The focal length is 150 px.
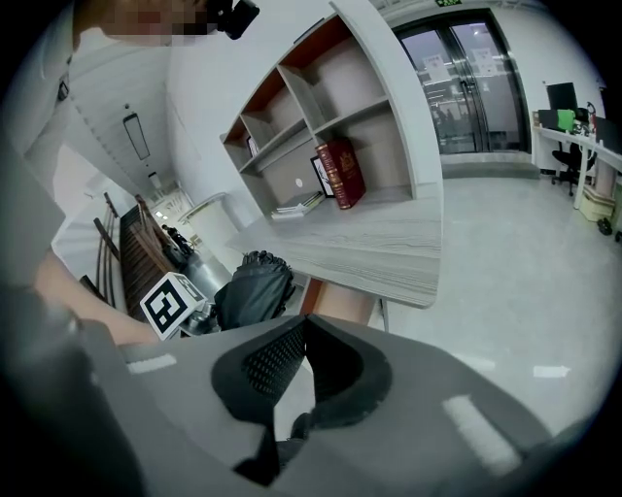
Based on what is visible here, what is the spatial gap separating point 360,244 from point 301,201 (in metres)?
0.425

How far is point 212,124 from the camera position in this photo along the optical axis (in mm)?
783

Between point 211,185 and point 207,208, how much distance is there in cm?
85.2

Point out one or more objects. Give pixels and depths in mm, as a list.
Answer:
- drawer [340,303]: 352 mm
- umbrella [256,286]: 189 mm

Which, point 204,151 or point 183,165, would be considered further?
point 183,165

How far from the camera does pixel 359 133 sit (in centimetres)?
40.9

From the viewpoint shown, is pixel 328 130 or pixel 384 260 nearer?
pixel 384 260

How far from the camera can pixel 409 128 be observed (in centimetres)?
30.5

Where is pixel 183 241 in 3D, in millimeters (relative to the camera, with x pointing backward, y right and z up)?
(-3716, -3905, 148)

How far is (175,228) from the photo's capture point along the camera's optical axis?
3.646 metres

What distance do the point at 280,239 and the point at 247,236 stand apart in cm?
33.2

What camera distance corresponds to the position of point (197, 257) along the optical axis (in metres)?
2.818

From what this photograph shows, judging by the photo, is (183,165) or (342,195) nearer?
(342,195)

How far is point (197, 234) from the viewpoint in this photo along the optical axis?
3.380 ft

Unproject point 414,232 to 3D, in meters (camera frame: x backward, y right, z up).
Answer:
(-0.244, 0.202, 0.026)

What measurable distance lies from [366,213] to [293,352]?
38.1cm

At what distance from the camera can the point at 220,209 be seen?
3.589 feet

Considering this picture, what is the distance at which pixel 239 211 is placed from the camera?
1.444 metres
